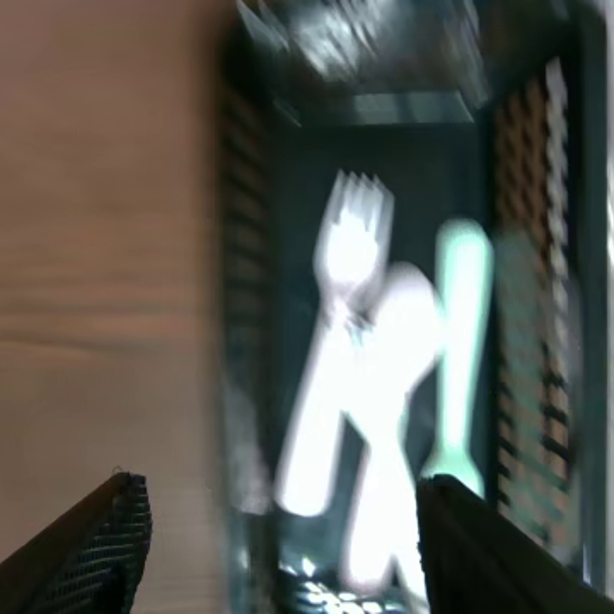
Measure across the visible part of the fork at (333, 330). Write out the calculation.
True span ≈ 17.1 cm
Edge pixels: (293, 512), (367, 177)
Span in the image = √((367 − 293)² + (512 − 177)²) = 343 px
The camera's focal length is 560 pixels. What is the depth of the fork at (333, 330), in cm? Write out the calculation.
Depth = focal length × true span ÷ span in the image = 560 × 17.1 ÷ 343 = 27.9 cm
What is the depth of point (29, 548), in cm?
6.9
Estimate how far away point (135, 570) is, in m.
0.096
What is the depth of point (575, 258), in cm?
20.2
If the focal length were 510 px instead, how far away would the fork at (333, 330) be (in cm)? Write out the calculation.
Depth = focal length × true span ÷ span in the image = 510 × 17.1 ÷ 343 = 25.4 cm
